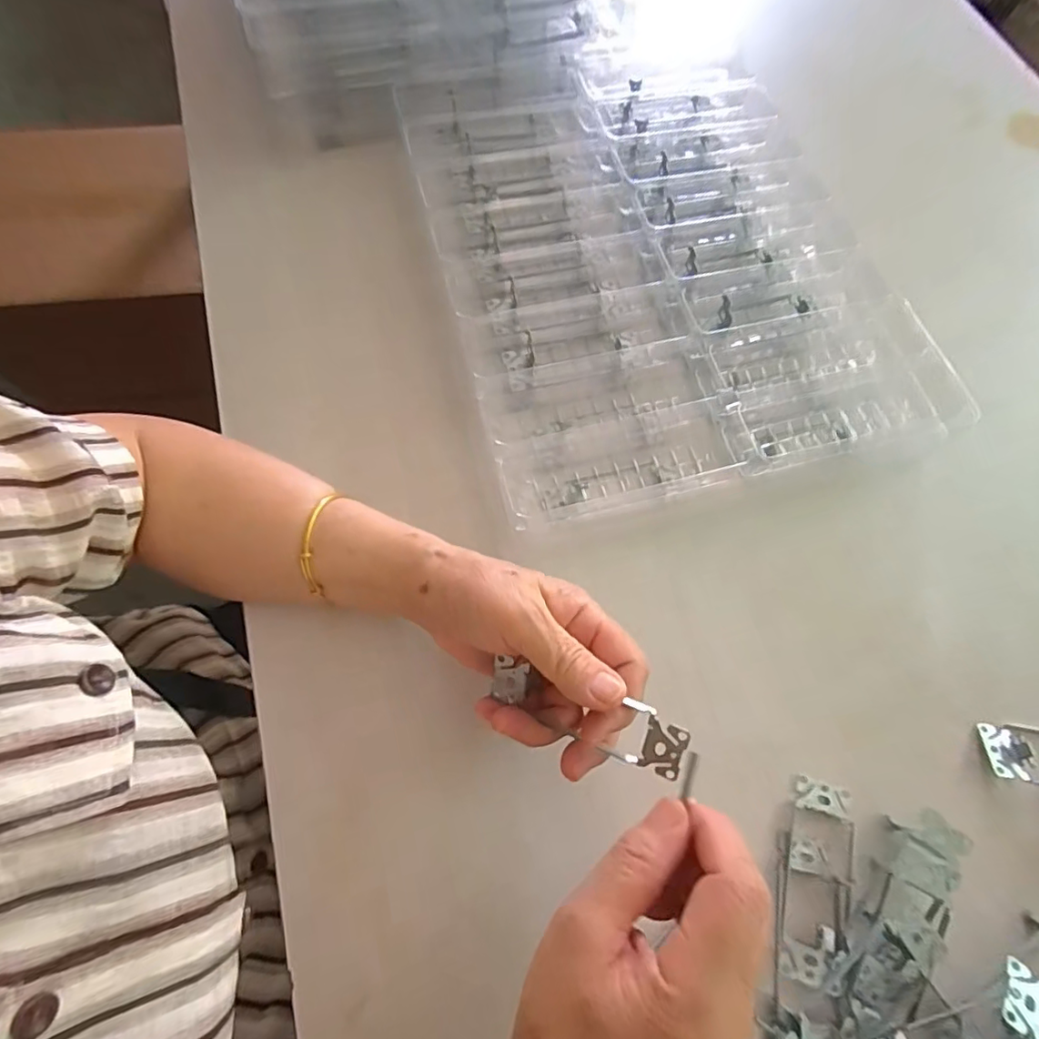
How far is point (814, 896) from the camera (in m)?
0.31
